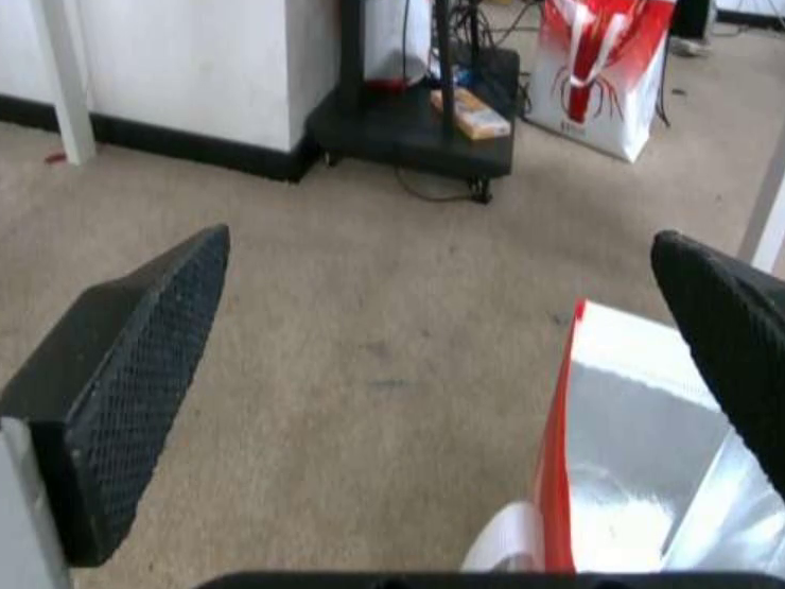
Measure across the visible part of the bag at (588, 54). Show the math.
Actual span: about 28.7 cm
Opposite edges: (538, 43), (662, 71)
Span in the image = sqrt((662 - 538)^2 + (71 - 43)^2) = 127 px
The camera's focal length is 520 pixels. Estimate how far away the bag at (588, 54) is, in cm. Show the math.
Depth = focal length * actual span / span in the image = 520 * 28.7 / 127 = 117.5 cm
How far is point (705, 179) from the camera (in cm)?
118.3
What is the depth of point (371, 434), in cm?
59.8
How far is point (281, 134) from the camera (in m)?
0.994
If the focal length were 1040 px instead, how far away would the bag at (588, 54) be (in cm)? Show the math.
Depth = focal length * actual span / span in the image = 1040 * 28.7 / 127 = 235.0 cm
